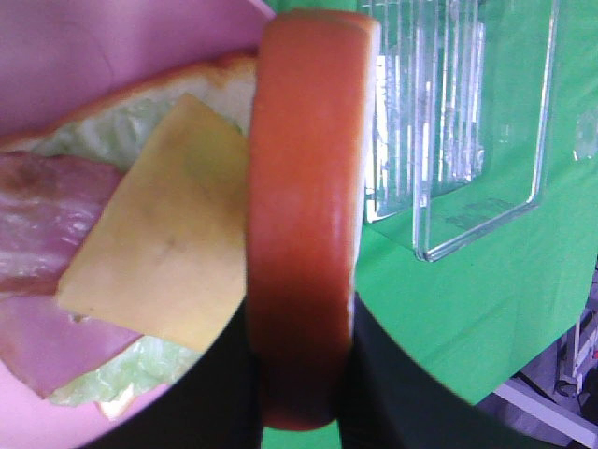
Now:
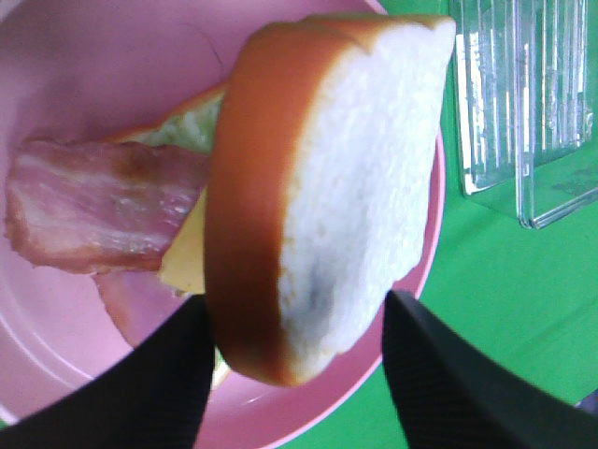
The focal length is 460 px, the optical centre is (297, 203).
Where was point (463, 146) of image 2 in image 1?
[367, 175]
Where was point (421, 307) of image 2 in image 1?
on the gripper
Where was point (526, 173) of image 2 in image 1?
[423, 204]
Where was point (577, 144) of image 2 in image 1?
[469, 178]
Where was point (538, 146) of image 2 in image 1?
[435, 178]
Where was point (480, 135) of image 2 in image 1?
[383, 167]
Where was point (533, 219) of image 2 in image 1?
[428, 252]
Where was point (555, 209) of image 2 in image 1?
[447, 242]
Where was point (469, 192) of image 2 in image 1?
[370, 220]
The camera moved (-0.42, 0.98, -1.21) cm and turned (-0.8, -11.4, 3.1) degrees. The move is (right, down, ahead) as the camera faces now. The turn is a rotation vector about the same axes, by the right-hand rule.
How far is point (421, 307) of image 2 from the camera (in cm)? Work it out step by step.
Match in image 1: it moves with the camera, so can't triangulate
Depth ≈ 10.7 cm
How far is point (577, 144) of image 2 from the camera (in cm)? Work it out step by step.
Match in image 1: (469, 178)
Lens distortion: small
Corrected for the turn = (469, 178) rotated by (0.8, 11.4, -3.1) degrees = (582, 156)
Shift in y = 156 − 144 = 12 px
Pixels from centre = 156 − 203 = -47 px
Depth = (focal length × move down − pixels from centre × move ahead) / shift = (460 × 0.98 − (-47) × (-1.21)) / 12 = (450.8 − 56.87) / 12 = 393.93 / 12 = 32.8 cm
